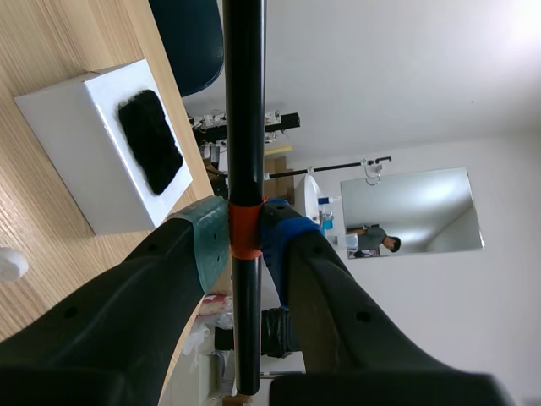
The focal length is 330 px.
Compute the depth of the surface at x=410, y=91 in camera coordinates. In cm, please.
around 192.9 cm
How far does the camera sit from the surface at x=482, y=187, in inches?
around 96.2 in
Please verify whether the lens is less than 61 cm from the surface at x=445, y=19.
no
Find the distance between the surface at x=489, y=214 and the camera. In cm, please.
around 238.8 cm
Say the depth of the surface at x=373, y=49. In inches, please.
around 63.1 in
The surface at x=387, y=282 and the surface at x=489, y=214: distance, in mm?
around 894 mm
